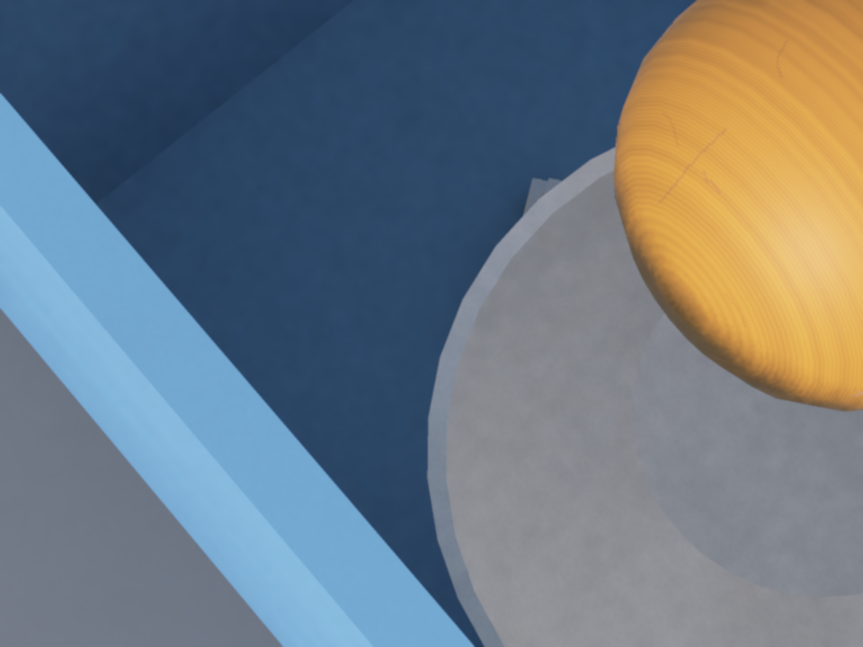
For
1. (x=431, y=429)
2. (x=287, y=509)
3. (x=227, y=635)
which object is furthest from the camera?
(x=227, y=635)

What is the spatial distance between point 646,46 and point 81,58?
0.130 m

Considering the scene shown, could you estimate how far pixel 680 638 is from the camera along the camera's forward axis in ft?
1.406

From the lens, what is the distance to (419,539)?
0.517m

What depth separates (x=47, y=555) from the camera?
1.710 ft

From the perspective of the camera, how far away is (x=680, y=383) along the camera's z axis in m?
0.427

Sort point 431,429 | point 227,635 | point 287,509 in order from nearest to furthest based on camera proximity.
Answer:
point 287,509 → point 431,429 → point 227,635

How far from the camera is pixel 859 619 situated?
0.427 m

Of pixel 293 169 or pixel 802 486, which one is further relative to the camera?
pixel 293 169

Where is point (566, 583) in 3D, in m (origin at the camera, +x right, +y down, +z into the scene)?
(0.022, 0.043, 0.425)

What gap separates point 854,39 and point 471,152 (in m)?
0.224

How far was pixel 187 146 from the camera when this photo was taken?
54.0 cm

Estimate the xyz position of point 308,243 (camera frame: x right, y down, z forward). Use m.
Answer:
(-0.025, -0.017, 0.534)

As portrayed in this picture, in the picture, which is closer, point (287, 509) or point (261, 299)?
point (287, 509)

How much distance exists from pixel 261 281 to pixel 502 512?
0.129 m

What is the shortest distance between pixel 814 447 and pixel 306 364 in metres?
0.136

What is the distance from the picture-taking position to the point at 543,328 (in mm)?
416

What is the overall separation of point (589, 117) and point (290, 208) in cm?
6.5

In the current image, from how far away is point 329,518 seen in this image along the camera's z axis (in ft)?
0.978

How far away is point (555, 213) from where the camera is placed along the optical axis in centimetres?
39.3

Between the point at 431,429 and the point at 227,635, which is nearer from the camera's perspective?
the point at 431,429

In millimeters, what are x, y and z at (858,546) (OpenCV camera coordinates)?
(70, 37, 427)

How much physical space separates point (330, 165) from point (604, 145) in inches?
2.25
